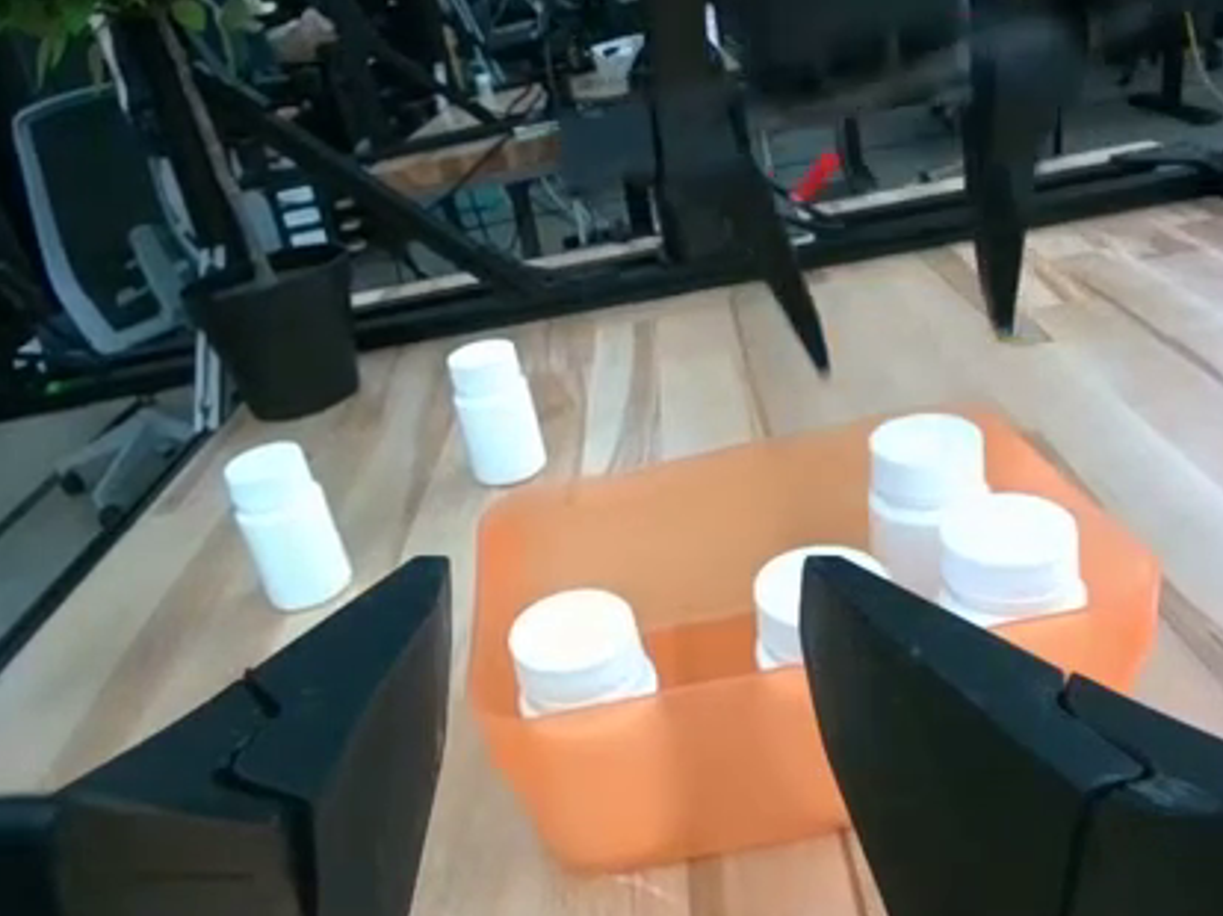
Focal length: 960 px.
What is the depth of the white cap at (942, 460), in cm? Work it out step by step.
Real size ≈ 3.1 cm
Edges: (873, 465), (982, 458)
Apparent size = √((982 - 873)² + (465 - 458)²) = 109 px
Depth = focal length × real size / apparent size = 960 × 3.1 / 109 = 27.3 cm
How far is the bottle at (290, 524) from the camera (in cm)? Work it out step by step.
Real size ≈ 3.9 cm
Edges: (247, 541), (330, 510)
Apparent size = √((330 - 247)² + (541 - 510)²) = 89 px
Depth = focal length × real size / apparent size = 960 × 3.9 / 89 = 42.1 cm
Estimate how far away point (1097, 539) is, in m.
0.263
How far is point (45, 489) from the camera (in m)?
2.951
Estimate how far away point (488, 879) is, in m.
0.287
